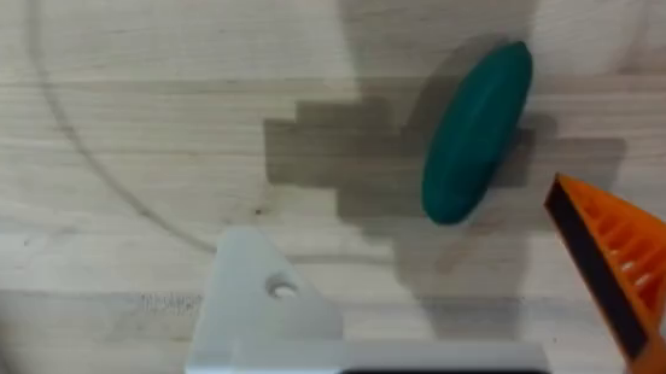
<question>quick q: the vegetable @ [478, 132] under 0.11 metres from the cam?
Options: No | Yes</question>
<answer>No</answer>
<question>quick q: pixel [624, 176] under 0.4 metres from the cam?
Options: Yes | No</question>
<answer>Yes</answer>
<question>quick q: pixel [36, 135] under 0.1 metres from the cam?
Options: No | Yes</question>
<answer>No</answer>
